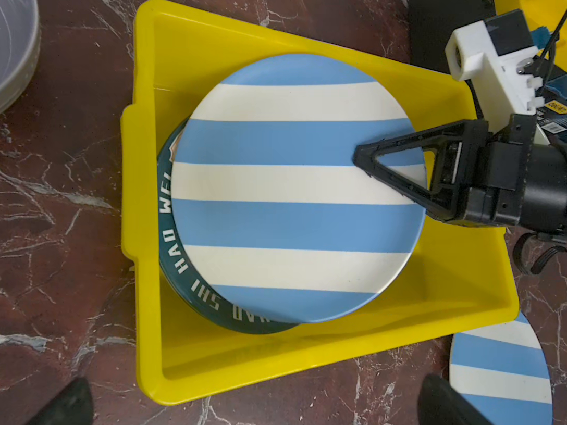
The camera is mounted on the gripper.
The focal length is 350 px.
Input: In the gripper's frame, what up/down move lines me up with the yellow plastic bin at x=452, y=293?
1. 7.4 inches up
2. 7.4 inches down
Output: 2
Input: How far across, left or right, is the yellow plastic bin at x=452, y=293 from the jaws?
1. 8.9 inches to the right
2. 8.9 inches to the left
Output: 1
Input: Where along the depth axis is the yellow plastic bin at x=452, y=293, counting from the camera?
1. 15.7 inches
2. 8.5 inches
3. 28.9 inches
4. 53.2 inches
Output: 1
